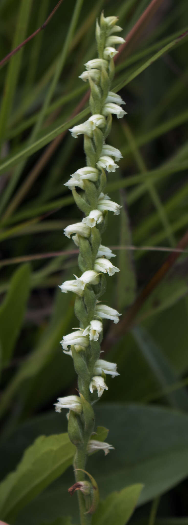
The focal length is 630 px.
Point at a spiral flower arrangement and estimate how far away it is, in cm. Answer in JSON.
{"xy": [91, 259], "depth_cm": 13.6}
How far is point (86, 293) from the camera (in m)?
0.14
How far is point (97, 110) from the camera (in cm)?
13.8
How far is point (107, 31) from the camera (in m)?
0.14
